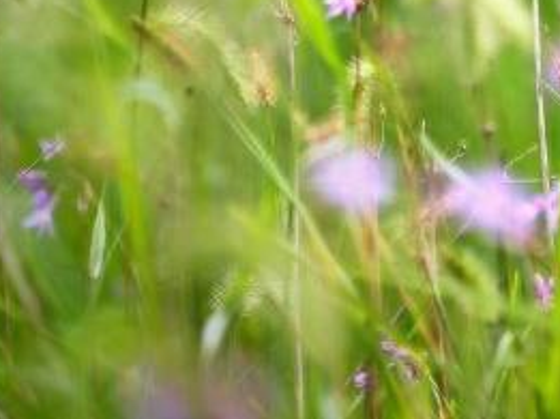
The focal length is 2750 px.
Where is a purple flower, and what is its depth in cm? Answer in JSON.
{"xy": [492, 207], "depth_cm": 90.0}
